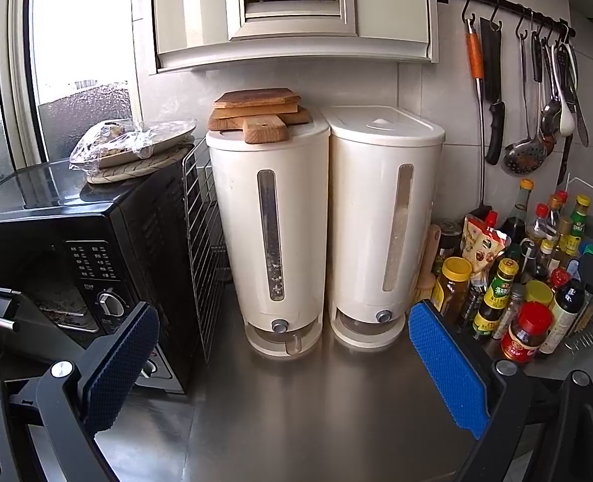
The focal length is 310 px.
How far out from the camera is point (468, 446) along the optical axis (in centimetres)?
34.1

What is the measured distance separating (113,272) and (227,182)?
0.18m

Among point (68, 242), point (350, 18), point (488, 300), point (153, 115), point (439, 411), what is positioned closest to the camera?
point (68, 242)

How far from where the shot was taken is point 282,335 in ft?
1.68

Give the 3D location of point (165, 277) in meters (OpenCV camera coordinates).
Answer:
(-0.188, 0.055, 0.414)

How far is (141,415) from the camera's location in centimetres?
41.3

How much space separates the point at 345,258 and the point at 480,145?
36.5 centimetres

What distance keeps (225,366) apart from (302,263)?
25.3cm

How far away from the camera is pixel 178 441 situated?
1.250ft

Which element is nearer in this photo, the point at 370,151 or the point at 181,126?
the point at 370,151

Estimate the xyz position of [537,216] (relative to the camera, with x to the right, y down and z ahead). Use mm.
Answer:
(525, -42, 520)

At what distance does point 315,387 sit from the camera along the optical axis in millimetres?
480

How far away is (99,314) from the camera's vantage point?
1.144 feet

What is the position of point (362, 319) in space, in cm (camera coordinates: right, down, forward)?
(11.3, 13.5, 50.8)

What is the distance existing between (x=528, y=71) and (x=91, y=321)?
91.7cm

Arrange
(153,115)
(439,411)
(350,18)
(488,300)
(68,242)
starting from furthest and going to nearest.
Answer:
(153,115) > (488,300) > (439,411) > (350,18) > (68,242)

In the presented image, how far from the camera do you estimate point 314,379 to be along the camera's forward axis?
1.626 feet

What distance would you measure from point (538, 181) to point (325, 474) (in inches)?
29.48

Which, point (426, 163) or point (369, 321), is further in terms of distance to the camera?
point (369, 321)

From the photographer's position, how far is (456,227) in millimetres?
550

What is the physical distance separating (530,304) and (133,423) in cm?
71.3

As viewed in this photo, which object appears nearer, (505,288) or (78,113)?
(505,288)

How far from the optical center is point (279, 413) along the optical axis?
1.436 feet
